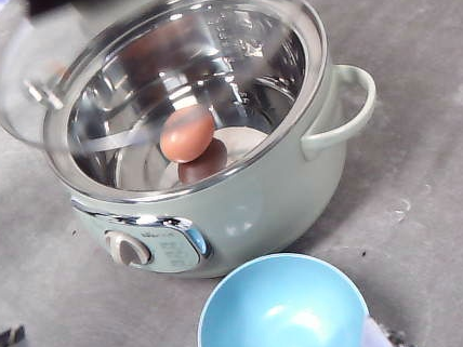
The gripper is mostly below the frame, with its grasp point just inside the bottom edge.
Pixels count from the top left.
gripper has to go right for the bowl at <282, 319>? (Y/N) Y
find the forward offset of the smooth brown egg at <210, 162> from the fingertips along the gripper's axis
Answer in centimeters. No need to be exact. 32 centimeters.
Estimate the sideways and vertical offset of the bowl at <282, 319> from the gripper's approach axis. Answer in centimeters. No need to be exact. It's 7 centimeters to the right and 12 centimeters down in the gripper's frame.
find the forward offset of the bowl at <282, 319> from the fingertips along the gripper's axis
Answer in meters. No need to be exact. The bowl at <282, 319> is 0.23 meters ahead.
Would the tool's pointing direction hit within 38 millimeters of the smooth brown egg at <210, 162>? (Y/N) Y
